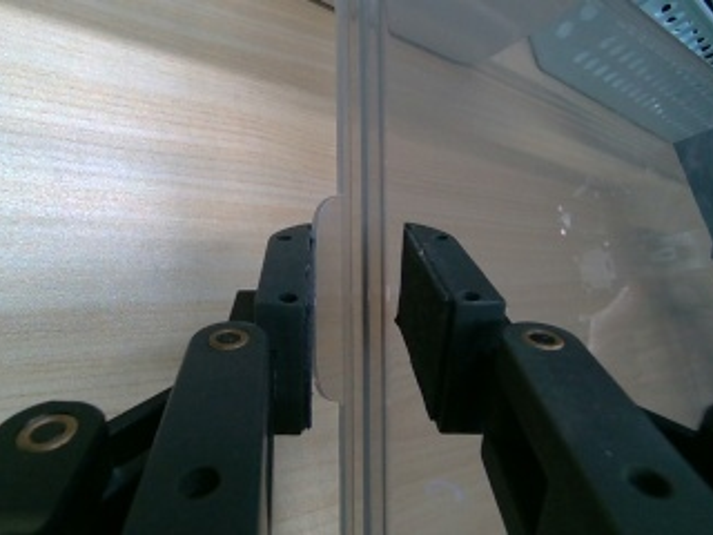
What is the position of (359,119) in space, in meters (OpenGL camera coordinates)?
(0.001, 0.033, -0.108)

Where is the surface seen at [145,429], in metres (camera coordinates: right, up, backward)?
(-0.029, -0.023, -0.065)

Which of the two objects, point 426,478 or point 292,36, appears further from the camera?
point 292,36

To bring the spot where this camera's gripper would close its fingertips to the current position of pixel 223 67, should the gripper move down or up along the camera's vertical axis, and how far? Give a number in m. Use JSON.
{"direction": "up", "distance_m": 0.063}

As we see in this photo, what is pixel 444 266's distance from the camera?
0.090 m

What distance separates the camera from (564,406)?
6.0cm

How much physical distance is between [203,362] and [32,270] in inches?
2.23

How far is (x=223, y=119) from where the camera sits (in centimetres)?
14.0

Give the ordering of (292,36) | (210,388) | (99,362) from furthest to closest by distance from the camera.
(292,36) > (99,362) > (210,388)

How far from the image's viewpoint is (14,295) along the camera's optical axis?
0.306 feet

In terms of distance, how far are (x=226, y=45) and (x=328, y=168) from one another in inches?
1.96

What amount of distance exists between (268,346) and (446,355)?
0.029 meters

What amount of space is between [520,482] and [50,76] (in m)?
0.128

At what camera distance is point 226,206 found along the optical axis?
132 millimetres

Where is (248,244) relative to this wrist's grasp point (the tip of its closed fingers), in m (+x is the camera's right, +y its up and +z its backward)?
(-0.033, 0.009, -0.021)

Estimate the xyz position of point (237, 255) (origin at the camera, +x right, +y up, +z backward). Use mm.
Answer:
(-32, 3, -130)

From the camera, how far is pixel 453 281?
0.083 metres

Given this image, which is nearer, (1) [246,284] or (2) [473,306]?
(2) [473,306]

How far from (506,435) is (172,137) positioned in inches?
4.25

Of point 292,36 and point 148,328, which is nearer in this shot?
point 148,328

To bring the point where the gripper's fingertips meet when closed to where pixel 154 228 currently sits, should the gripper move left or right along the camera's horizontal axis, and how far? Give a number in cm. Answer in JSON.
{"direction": "left", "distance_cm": 5.3}

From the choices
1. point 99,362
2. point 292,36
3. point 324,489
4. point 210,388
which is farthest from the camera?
point 292,36

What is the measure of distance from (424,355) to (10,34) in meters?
0.118

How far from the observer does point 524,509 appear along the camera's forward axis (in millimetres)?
65

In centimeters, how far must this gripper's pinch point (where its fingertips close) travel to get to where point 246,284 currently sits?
3.6

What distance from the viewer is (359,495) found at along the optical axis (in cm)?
10.3

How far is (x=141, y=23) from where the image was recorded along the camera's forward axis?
0.428 ft
